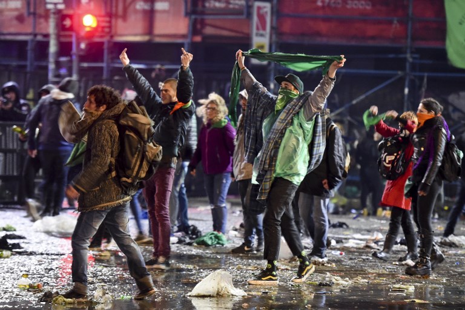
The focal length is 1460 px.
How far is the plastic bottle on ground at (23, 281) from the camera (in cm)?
1337.5
